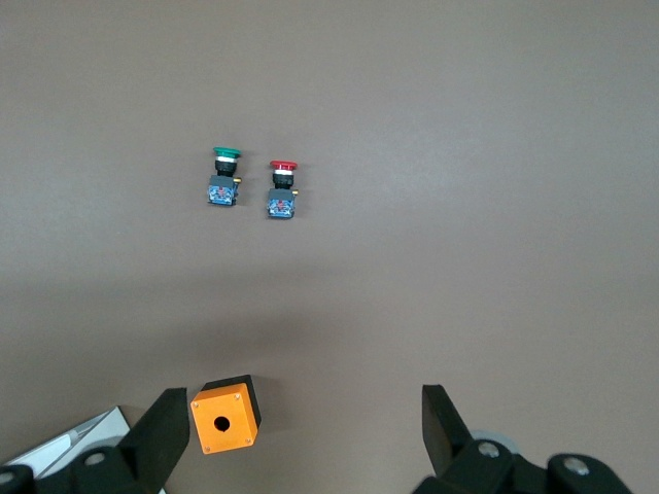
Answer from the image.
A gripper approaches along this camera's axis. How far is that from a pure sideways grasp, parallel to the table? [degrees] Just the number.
84
